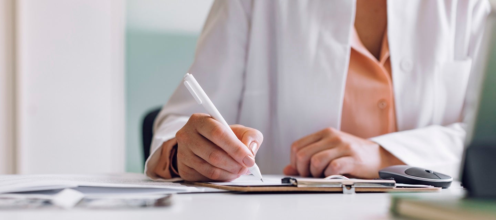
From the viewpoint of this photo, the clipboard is 0.64 metres away.
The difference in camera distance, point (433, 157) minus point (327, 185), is 0.33 metres.
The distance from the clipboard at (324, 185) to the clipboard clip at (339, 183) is 0.02 metres.
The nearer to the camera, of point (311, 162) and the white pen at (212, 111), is the white pen at (212, 111).
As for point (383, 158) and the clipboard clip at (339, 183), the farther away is point (383, 158).
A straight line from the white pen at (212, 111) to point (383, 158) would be 0.35 metres long.
